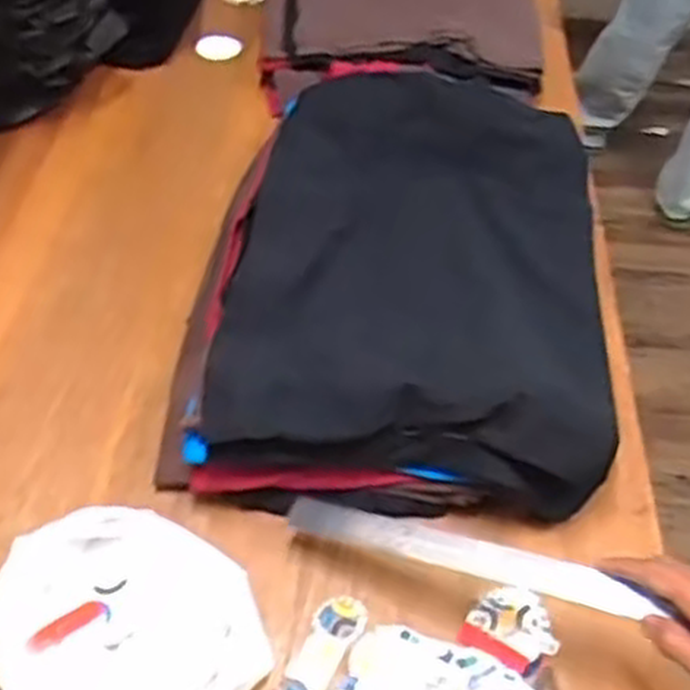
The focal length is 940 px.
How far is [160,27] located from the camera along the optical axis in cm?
129.5

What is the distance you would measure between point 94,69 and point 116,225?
0.316 metres

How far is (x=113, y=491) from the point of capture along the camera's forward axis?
2.665ft

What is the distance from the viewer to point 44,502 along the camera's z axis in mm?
809

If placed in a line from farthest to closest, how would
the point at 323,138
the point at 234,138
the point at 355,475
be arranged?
the point at 234,138 → the point at 323,138 → the point at 355,475

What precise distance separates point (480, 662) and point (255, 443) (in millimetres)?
240

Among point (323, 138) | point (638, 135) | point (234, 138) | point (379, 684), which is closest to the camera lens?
point (379, 684)

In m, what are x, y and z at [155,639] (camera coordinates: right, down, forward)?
(-0.141, 0.221, 0.725)

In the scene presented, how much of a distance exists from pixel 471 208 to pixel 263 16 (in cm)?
49.0

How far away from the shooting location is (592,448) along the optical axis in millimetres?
757

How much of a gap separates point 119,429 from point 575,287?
455 mm

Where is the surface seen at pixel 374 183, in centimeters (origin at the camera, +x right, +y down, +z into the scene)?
(3.1, -16.6, 96.4)

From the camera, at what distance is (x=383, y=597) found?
756 mm

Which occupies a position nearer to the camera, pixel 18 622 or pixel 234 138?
pixel 18 622

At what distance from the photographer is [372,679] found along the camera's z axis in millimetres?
708

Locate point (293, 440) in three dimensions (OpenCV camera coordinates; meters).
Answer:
(-0.040, 0.075, 0.746)

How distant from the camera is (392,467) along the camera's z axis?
0.772 m

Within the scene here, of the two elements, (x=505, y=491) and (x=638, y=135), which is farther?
(x=638, y=135)

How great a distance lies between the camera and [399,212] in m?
0.943

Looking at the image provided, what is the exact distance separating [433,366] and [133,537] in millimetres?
273

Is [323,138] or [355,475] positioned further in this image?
[323,138]

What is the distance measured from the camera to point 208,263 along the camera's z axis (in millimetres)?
980

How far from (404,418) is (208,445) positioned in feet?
0.504
